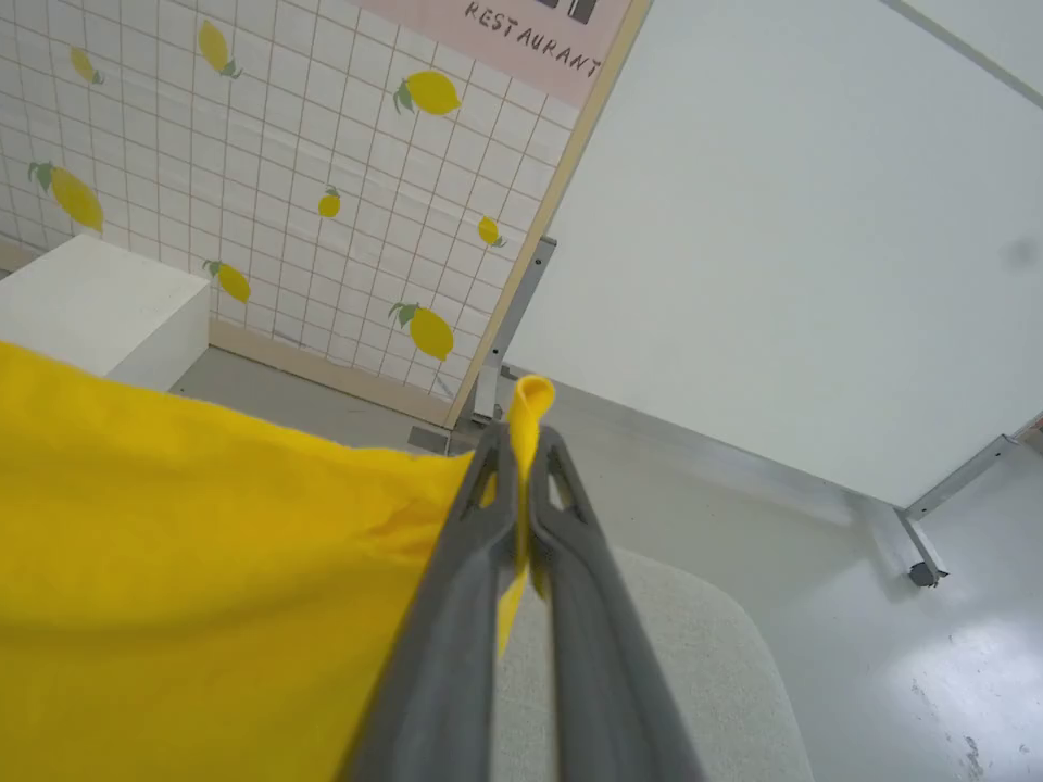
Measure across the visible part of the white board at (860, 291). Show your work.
Real size: about 87.0 cm
Opposite edges: (795, 467), (950, 48)
Size in pixels = sqrt((950 - 795)^2 + (467 - 48)^2) = 447 px
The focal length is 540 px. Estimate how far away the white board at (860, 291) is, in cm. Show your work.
Depth = focal length * real size / size in pixels = 540 * 87.0 / 447 = 105.1 cm
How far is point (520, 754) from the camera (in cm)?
33.6
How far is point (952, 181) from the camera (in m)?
0.871
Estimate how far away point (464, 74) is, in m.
0.682
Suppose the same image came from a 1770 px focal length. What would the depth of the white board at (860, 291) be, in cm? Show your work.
Depth = focal length * real size / size in pixels = 1770 * 87.0 / 447 = 344.5 cm
